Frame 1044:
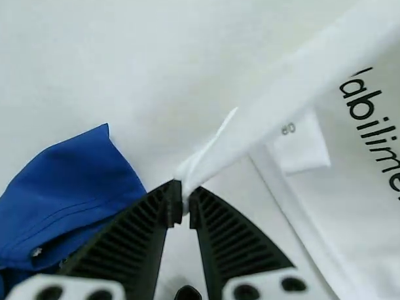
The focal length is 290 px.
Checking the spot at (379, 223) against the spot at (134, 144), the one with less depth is the spot at (379, 223).
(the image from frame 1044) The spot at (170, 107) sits 22.5 centimetres from the camera.
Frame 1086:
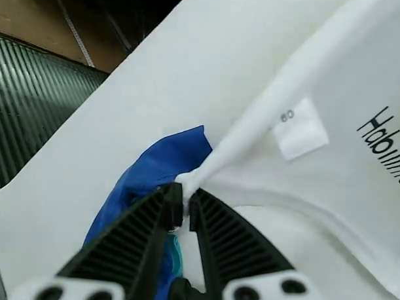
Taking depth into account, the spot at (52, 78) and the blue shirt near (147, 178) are 82.2 centimetres apart.
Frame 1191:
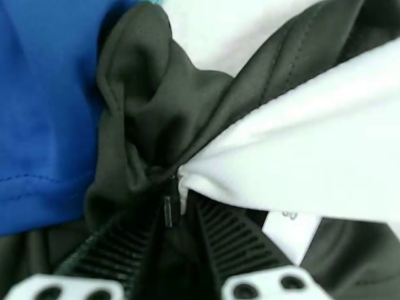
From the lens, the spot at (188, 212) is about 11.6 centimetres away.
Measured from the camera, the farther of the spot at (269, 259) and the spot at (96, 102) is the spot at (96, 102).
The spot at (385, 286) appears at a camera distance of 10.9 centimetres.
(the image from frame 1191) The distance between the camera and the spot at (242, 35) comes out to 13.0 centimetres.
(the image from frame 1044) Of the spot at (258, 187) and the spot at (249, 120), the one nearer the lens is the spot at (249, 120).
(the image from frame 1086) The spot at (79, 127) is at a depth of 45.3 centimetres.
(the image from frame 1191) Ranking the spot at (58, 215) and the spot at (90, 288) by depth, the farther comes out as the spot at (58, 215).
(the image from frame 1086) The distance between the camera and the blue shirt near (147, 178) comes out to 28.8 centimetres.
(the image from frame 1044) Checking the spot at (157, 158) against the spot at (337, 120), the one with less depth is the spot at (337, 120).
